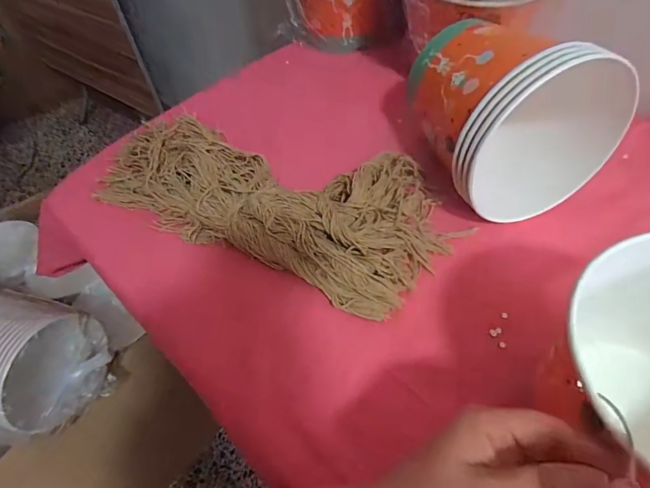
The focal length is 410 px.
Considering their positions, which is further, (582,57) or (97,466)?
(97,466)

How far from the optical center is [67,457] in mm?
704

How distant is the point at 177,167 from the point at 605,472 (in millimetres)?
432

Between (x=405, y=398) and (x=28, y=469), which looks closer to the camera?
(x=405, y=398)

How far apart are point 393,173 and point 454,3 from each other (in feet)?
0.65

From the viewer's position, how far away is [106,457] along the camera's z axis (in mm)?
760

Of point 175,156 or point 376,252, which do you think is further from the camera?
point 175,156

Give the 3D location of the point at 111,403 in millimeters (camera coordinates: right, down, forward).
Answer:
(-384, 287, 736)

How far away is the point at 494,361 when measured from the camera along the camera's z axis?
1.108 feet

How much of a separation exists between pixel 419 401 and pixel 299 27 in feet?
1.98

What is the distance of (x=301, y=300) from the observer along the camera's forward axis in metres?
0.38

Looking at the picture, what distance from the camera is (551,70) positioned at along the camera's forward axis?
32.6 centimetres

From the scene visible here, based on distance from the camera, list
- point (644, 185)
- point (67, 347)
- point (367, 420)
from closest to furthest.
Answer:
point (367, 420) < point (644, 185) < point (67, 347)

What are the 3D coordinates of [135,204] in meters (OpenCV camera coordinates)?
(-0.211, -0.044, 0.457)

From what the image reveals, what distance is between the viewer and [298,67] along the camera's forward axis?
68.6cm

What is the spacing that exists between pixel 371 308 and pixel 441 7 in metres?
0.34

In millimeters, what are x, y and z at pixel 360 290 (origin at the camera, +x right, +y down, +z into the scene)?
(31, 41, 362)

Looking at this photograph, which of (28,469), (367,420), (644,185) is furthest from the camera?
(28,469)

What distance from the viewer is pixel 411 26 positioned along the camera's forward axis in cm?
49.4

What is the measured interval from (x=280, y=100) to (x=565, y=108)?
1.414 feet

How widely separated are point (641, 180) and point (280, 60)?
535mm

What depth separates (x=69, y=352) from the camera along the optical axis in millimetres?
579

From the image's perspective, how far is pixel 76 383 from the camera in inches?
21.99
